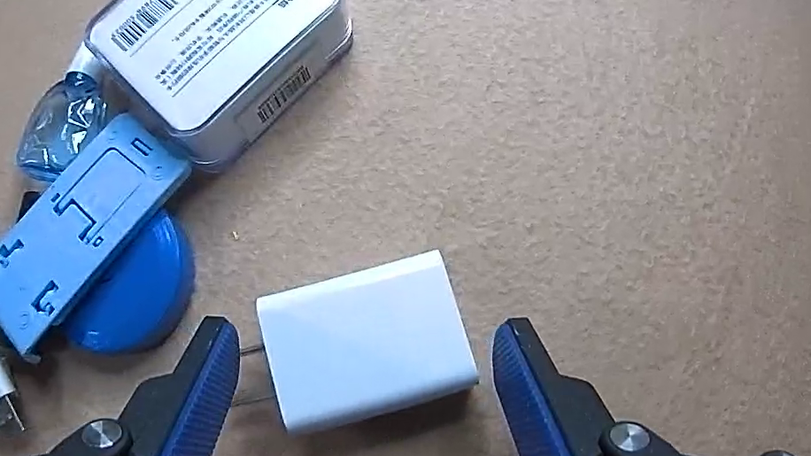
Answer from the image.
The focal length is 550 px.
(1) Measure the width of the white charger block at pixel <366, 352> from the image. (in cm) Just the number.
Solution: 4.6
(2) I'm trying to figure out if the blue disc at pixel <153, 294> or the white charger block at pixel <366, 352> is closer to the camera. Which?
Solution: white charger block
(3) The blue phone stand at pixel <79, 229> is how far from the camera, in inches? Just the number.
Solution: 5.6
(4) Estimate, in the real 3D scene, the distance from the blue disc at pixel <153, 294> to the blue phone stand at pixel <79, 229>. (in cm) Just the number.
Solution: 3.0
